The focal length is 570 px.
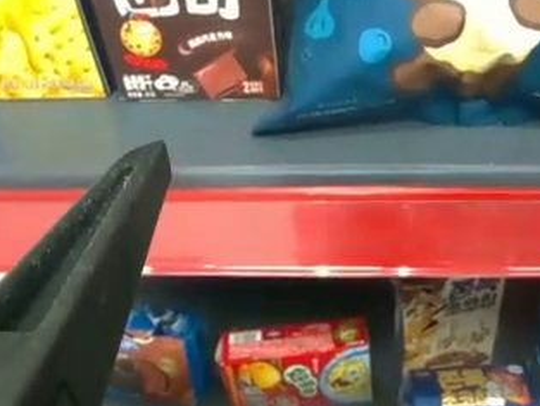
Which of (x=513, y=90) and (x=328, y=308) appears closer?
(x=513, y=90)

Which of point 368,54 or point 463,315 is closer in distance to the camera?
point 368,54

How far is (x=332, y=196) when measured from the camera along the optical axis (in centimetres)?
25.1

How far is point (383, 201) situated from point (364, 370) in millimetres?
365

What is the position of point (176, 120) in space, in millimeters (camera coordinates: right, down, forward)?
(-46, -43, 303)

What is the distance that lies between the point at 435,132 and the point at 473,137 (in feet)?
0.060

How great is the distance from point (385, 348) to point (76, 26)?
1.543 ft

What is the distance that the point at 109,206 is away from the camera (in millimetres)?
110

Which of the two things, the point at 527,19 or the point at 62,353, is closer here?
the point at 62,353

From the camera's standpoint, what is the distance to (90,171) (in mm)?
276

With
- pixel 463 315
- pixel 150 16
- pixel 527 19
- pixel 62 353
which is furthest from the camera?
pixel 463 315

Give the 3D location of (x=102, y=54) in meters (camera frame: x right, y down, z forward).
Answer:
(-0.087, -0.079, 0.314)

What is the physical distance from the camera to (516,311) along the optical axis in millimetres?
602

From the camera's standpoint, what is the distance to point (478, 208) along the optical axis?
240 millimetres

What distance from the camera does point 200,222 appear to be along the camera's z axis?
0.867 feet

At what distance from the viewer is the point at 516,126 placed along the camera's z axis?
10.47 inches

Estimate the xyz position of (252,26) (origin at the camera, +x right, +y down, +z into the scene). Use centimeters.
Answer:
(-0.7, -8.7, 28.3)

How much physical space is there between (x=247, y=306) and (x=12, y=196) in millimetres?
369

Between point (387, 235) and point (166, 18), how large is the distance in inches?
5.96

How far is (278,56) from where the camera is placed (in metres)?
0.296

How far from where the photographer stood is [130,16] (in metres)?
0.289

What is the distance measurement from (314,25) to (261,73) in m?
0.050

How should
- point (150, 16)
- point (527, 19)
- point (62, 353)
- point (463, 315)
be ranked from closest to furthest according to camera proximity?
point (62, 353), point (527, 19), point (150, 16), point (463, 315)
